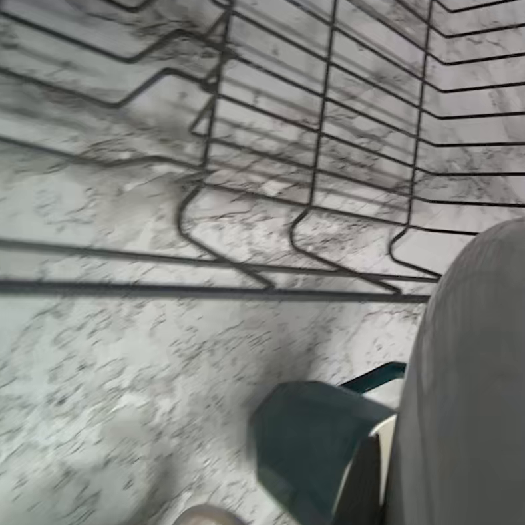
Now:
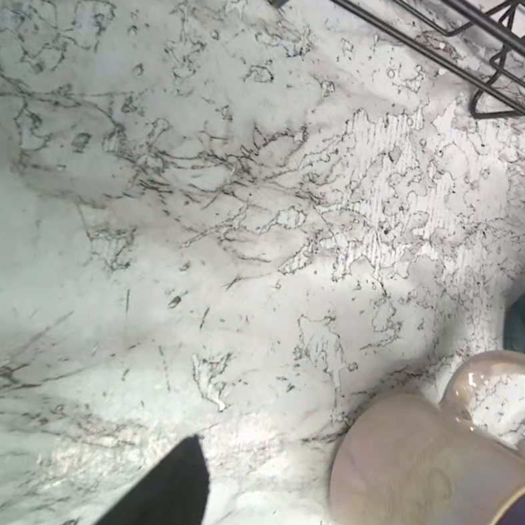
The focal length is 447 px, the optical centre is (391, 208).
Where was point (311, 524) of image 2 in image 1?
out of view
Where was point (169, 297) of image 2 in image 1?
out of view
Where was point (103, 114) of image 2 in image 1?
out of view
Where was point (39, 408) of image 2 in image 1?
out of view
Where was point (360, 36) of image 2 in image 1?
out of view
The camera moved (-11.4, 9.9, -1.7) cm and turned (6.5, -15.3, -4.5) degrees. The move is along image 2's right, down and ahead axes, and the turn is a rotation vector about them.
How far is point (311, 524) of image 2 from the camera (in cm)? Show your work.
Match in image 1: out of view, so can't triangulate
Depth by eye ≈ 25.0 cm
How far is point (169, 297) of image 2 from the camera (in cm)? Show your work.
Match in image 1: out of view, so can't triangulate
Depth by eye ≈ 21.7 cm
